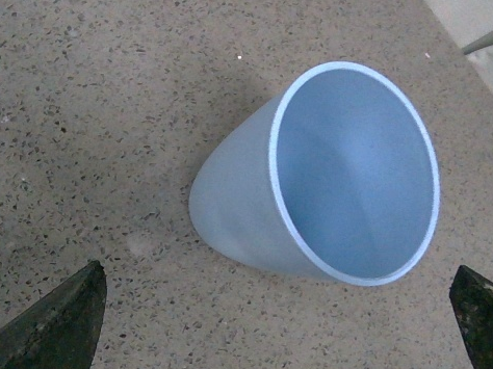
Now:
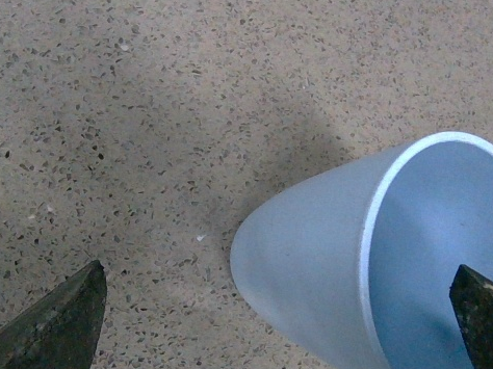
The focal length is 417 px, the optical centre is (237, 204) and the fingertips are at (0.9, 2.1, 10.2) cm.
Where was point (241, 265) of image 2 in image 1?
[199, 214]
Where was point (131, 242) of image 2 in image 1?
[99, 202]
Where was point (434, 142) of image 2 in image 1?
[320, 72]
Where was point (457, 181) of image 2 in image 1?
[356, 108]
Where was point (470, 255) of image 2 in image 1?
[380, 171]
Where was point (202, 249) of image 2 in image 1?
[163, 204]
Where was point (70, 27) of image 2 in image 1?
[21, 20]
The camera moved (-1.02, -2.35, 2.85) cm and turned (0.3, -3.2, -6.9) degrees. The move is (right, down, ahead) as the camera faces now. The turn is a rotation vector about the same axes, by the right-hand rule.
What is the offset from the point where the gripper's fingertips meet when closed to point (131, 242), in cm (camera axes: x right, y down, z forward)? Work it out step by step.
Same point in image 1: (99, 202)
Lens distortion: small
With the camera's turn undone = (99, 202) rotated by (-0.3, 3.2, 6.9) degrees = (125, 189)
Parallax in y = 189 - 242 = -53 px
Pixels from centre = 189 - 204 = -15 px
Depth = (focal length * move down - pixels from centre * move ahead) / parallax = (417 * (-2.35) - (-15) * 2.85) / (-53) = (-979.95 - (-42.75)) / (-53) = -937.2 / (-53) = 17.7 cm
Right of the camera = (x - centre x) * depth / focal length = (131 - 237) * 17.7 / 417 = -4.5 cm
Down from the camera = (y - centre y) * depth / focal length = (242 - 204) * 17.7 / 417 = 1.6 cm
From the fingertips = (right, down, depth) - fingertips = (-4.5, 1.6, 17.7) - (0.9, 2.1, 10.2) = (-5.4, -0.5, 7.5) cm
Between the fingers? no
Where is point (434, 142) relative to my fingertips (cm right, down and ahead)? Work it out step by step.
Same point in image 1: (320, 72)
Lens distortion: small
With the camera's turn undone = (320, 72) rotated by (-0.3, 3.2, 6.9) degrees = (360, 85)
Parallax in x = 360 - 434 = -74 px
Pixels from centre = 360 - 237 = 123 px
Depth = (focal length * move right - pixels from centre * move ahead) / parallax = (417 * (-1.02) - 123 * 2.85) / (-74) = (-425.34 - 350.55) / (-74) = -775.89 / (-74) = 10.5 cm
Right of the camera = (x - centre x) * depth / focal length = (434 - 237) * 10.5 / 417 = 5.0 cm
Down from the camera = (y - centre y) * depth / focal length = (142 - 204) * 10.5 / 417 = -1.6 cm
From the fingertips = (right, down, depth) - fingertips = (5.0, -1.6, 10.5) - (0.9, 2.1, 10.2) = (4.1, -3.7, 0.3) cm
Between the fingers? no
